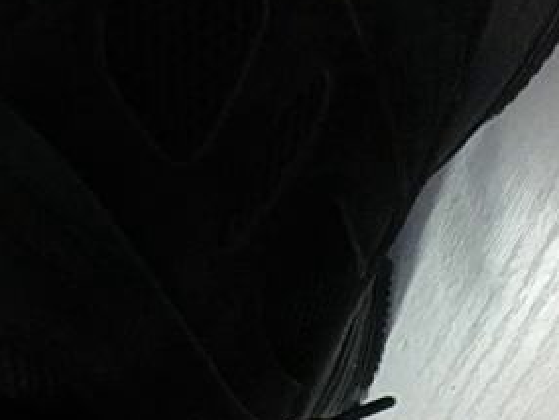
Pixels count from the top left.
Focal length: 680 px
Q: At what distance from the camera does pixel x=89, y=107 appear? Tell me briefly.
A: 2.9 in from the camera.
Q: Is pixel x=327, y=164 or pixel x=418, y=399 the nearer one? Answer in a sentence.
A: Pixel x=327, y=164 is closer to the camera.
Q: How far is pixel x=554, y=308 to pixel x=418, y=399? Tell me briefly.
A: Roughly 1.9 in in a straight line.
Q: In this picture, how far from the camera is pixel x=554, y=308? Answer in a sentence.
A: The camera is 5.6 in from pixel x=554, y=308.
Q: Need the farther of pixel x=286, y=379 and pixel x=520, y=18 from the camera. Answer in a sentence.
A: Pixel x=286, y=379 is further away.
